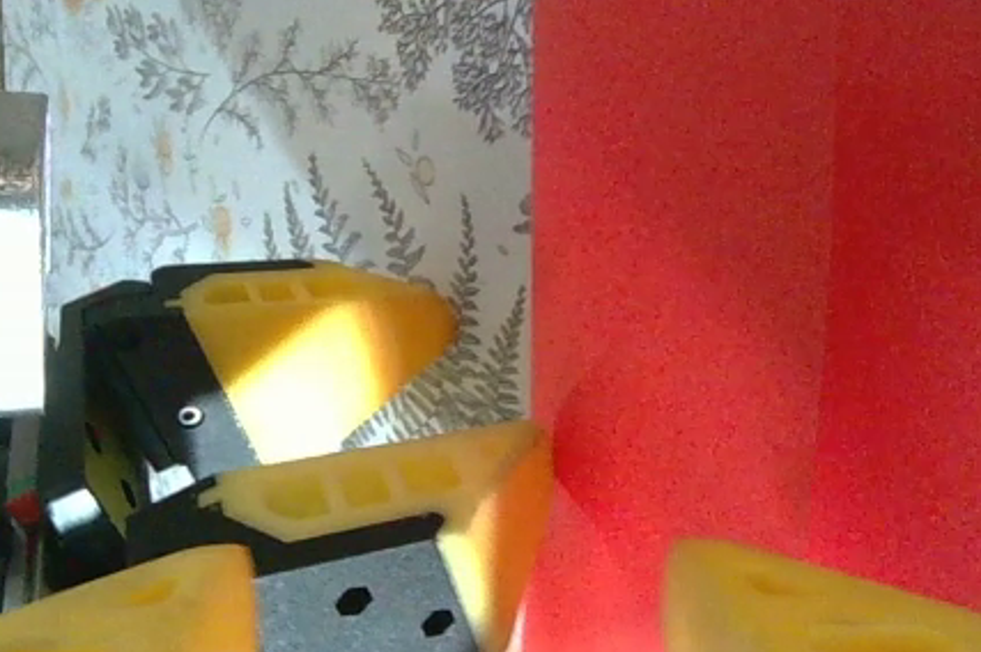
where's the paper at 858,317 from the tool tip, lateral vertical and depth
Use cm. Format: JSON Count right and up and forward as positive.
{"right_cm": 6.3, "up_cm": 0.2, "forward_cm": 5.2}

